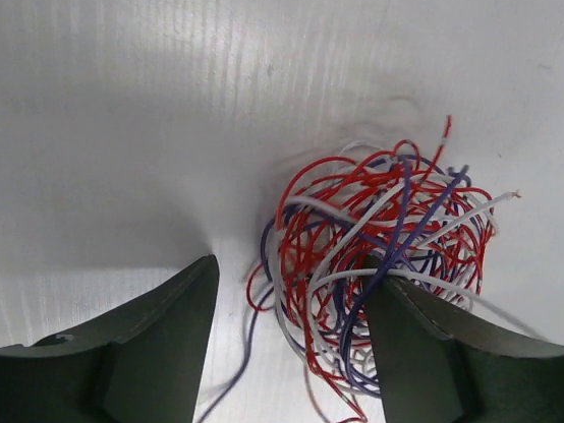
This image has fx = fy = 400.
- How far away does point x=417, y=95 sit from the point where this was shot? No need to be exact.
- About 16 cm.
- Say the depth of point x=116, y=84. No need to be exact.
- About 11 cm.
- Tell me how far into the scene point x=548, y=45 sits, measured from the camera. No need to be exact.
- About 17 cm.
- Please report the distance between the lens and point x=372, y=98. No need to be exact.
- About 15 cm.
